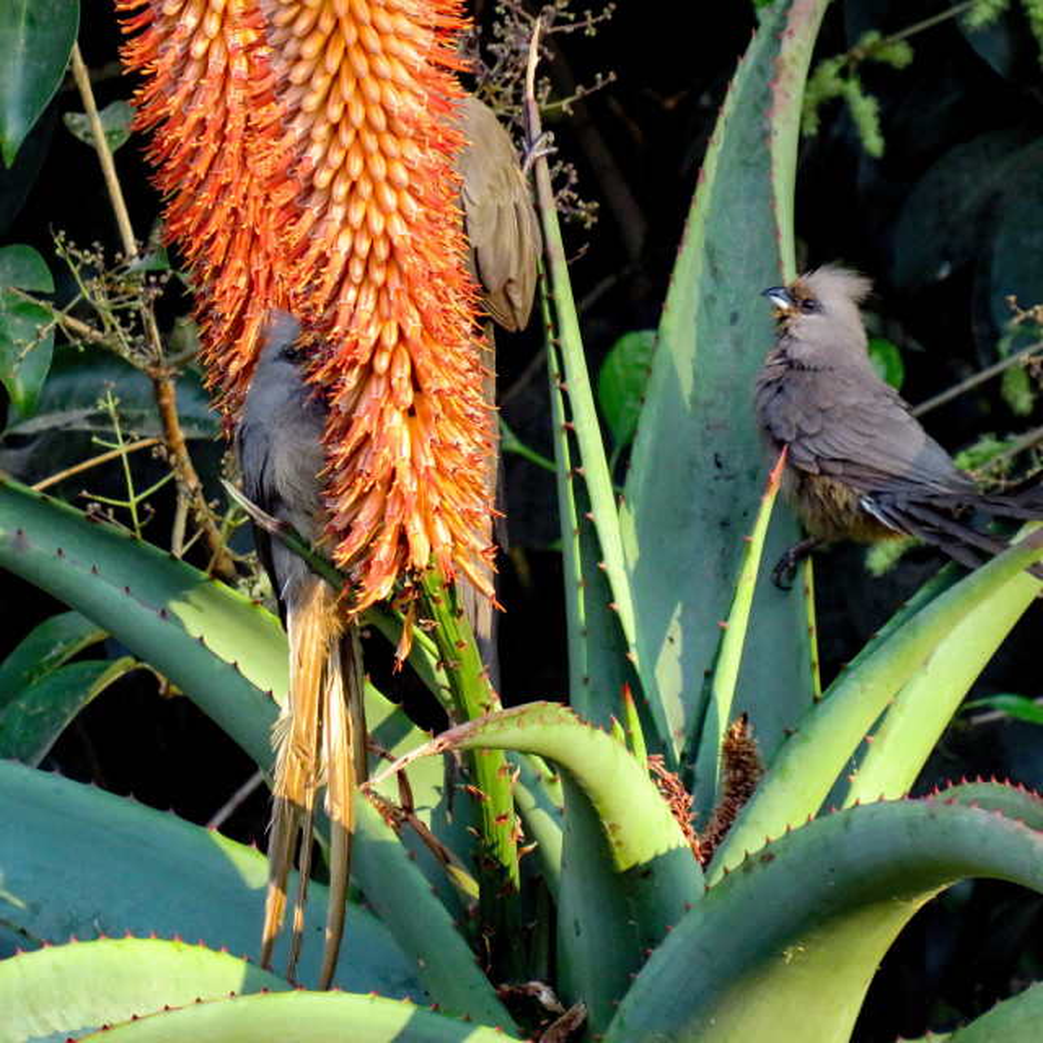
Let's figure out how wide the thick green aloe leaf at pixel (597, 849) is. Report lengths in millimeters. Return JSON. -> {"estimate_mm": 59}
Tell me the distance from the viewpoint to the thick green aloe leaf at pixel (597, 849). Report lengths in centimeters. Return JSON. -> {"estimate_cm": 96.1}
